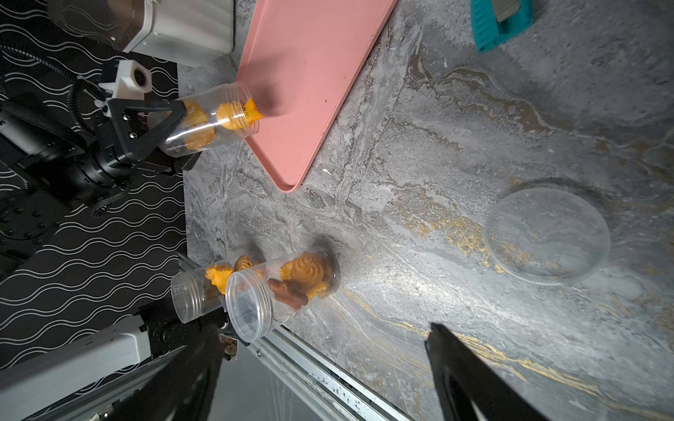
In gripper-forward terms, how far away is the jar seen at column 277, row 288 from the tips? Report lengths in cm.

12

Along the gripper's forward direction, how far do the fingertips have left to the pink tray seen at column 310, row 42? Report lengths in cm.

29

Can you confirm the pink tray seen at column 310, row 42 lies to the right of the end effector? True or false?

False

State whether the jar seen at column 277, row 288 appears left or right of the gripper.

left

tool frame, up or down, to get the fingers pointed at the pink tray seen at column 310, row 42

up

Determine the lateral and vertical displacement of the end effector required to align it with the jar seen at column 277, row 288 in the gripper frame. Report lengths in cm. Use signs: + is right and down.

(-5, 9)

